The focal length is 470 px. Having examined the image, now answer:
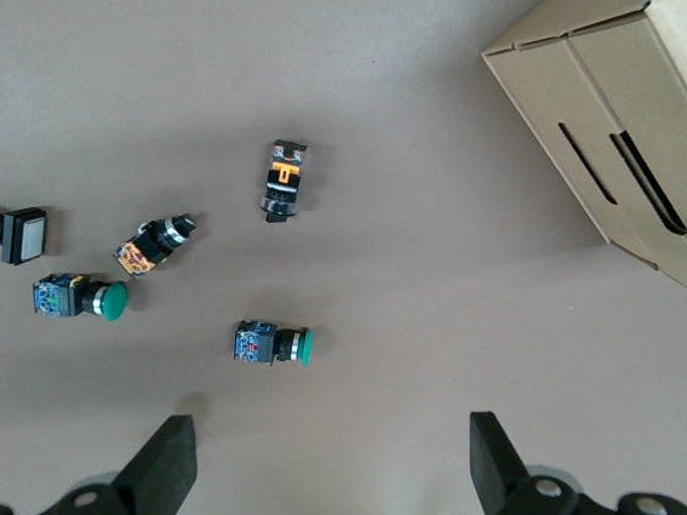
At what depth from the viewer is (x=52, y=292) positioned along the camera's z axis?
18.49 inches

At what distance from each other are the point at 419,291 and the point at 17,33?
0.445m

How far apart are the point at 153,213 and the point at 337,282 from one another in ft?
0.649

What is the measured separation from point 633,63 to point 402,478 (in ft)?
1.732

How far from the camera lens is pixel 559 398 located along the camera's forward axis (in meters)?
0.553

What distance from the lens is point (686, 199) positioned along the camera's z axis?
273mm

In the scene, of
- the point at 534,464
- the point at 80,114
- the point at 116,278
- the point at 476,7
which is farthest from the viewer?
the point at 534,464

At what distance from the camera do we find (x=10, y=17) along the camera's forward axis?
0.414 meters

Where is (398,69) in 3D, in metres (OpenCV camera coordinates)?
(0.051, -0.174, 0.429)

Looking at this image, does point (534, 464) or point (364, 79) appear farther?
point (534, 464)

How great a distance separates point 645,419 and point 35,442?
735 millimetres

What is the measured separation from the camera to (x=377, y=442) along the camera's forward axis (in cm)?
57.1

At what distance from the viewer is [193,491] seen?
59.0cm

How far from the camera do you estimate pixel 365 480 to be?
1.935 feet

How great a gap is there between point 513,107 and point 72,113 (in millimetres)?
415

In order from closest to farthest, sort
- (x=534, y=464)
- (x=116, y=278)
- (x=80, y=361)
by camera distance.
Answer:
(x=116, y=278) → (x=80, y=361) → (x=534, y=464)

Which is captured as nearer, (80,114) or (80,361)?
(80,114)

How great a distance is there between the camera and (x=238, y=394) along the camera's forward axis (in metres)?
0.545

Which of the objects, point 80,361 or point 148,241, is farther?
point 80,361

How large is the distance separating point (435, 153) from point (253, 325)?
0.848 feet

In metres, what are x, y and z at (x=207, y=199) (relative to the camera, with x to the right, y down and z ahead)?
(-0.134, -0.058, 0.469)

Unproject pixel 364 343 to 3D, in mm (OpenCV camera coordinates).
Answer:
(23, 96, 525)

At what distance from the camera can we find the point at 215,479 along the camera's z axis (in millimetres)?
585
